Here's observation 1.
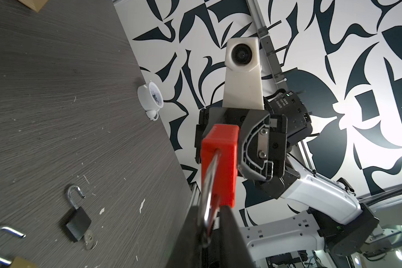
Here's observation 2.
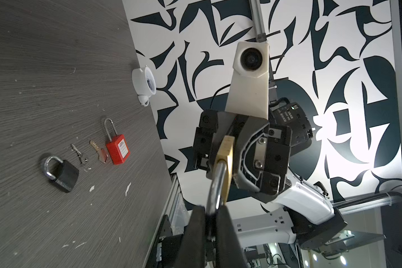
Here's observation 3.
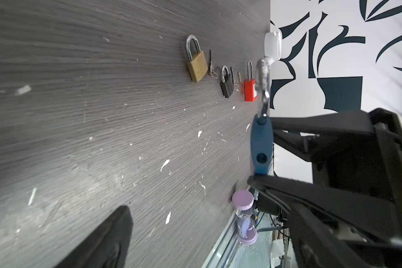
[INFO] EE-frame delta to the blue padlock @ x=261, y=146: Right 35 mm, then up 14 mm, then forward 36 mm.
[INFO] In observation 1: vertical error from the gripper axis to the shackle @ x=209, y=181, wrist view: Up 17 mm.
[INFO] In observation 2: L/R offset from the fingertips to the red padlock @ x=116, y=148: Left 177 mm.
